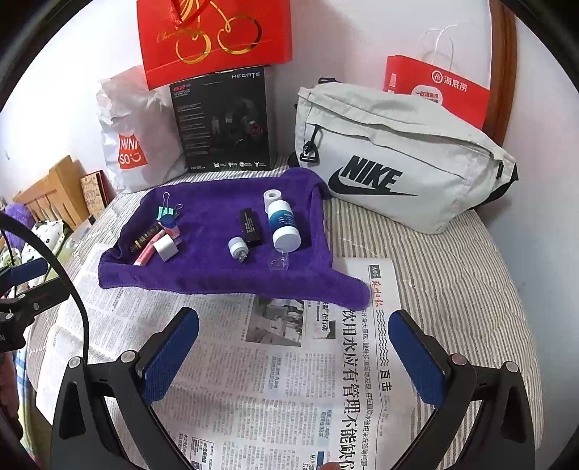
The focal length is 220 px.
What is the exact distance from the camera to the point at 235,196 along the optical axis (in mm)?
388

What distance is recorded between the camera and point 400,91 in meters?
0.31

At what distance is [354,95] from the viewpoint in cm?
29.3

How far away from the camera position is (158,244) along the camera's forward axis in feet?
0.93

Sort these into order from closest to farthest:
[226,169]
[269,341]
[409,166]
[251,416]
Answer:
1. [251,416]
2. [269,341]
3. [409,166]
4. [226,169]

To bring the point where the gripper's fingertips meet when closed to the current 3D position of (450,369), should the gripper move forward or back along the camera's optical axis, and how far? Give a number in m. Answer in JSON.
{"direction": "back", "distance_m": 0.074}

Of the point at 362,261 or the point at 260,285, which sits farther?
the point at 362,261

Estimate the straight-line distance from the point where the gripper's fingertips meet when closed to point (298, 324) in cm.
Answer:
11.8

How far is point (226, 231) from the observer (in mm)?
333

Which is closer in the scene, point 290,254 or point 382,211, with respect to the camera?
point 290,254

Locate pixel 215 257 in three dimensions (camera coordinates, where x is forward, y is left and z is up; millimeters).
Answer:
(297, 111, -17)

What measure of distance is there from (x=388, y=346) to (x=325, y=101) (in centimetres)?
35.8

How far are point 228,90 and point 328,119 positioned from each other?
0.21 m

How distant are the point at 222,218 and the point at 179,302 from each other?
0.16 metres

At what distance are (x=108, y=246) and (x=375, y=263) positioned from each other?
1.554 ft

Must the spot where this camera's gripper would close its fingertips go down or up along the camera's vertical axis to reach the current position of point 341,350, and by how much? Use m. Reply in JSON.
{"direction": "down", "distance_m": 0.073}

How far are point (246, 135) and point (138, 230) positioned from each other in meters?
0.28

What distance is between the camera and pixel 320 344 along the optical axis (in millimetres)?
217

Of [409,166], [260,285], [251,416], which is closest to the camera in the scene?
[251,416]

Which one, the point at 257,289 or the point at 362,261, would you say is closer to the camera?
the point at 257,289

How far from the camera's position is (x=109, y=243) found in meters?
0.33

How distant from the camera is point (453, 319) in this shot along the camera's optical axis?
221 mm

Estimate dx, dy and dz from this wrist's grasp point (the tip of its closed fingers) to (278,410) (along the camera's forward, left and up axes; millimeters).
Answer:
(35, 16, -115)

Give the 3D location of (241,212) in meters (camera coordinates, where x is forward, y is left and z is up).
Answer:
(0.348, 0.085, 0.054)

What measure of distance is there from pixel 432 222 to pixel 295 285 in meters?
0.24

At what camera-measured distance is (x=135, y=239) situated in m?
0.32

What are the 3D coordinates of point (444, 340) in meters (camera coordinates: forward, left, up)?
(0.204, -0.179, -0.112)
